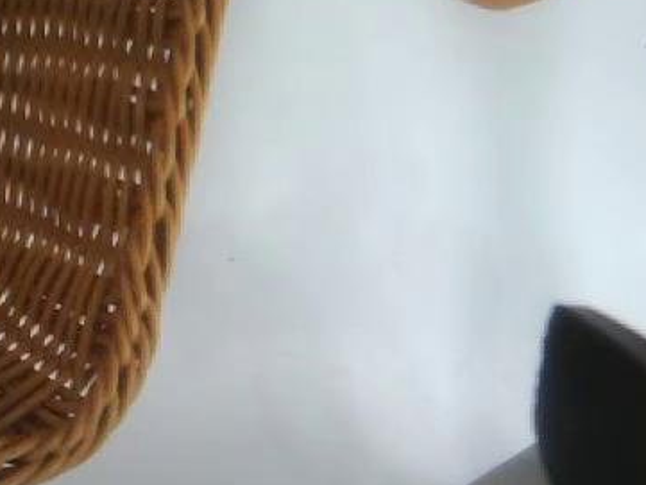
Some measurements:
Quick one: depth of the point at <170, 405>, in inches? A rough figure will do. About 14 inches
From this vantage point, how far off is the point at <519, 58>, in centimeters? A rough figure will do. About 49 centimeters
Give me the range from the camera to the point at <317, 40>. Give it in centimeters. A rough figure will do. About 38 centimeters
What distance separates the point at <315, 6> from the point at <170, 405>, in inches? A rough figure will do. About 7 inches
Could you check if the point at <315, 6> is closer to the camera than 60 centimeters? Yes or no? Yes
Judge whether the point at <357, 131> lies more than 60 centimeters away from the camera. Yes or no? No
